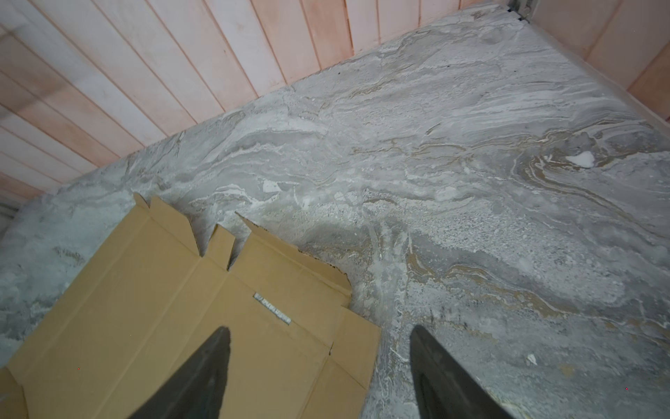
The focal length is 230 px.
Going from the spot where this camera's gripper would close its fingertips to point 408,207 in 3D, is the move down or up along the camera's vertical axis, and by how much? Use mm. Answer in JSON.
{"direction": "up", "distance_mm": 48}

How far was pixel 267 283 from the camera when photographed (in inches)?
11.12

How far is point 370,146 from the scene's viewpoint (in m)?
0.329

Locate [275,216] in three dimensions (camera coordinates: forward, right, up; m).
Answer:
(0.326, -0.060, -0.015)

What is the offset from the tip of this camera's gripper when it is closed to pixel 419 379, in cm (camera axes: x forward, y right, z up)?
(-1.0, 3.8, -0.8)

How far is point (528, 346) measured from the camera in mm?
189

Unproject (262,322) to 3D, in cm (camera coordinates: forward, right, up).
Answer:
(26.4, -6.3, -12.4)

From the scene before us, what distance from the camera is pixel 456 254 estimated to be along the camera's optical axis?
0.769ft

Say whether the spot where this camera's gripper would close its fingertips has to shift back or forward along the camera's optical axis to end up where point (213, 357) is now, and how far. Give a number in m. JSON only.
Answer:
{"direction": "back", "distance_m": 0.020}

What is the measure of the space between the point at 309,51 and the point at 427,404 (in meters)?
0.476

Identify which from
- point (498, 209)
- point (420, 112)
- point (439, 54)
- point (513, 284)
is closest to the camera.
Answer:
point (513, 284)

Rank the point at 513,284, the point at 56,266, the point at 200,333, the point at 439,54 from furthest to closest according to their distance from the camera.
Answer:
the point at 56,266 > the point at 439,54 > the point at 200,333 > the point at 513,284

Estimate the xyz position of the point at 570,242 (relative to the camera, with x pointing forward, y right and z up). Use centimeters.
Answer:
(21.1, 22.6, -3.2)

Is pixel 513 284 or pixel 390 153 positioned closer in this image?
pixel 513 284

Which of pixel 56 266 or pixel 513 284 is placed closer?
pixel 513 284

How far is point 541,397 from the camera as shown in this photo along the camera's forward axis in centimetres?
17.5

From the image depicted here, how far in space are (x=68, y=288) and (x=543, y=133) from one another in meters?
0.701

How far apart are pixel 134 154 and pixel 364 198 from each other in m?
0.528

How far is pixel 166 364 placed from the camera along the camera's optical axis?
27.6cm

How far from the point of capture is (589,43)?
33.0 centimetres

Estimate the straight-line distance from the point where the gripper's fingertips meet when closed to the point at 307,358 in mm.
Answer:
169

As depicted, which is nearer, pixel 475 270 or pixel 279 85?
pixel 475 270

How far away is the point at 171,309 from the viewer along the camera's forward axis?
0.309 meters

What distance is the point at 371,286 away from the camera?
0.247 metres

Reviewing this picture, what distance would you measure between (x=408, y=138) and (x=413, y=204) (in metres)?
0.095

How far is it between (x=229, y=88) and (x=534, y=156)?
19.08 inches

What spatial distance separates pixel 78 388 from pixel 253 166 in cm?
35.3
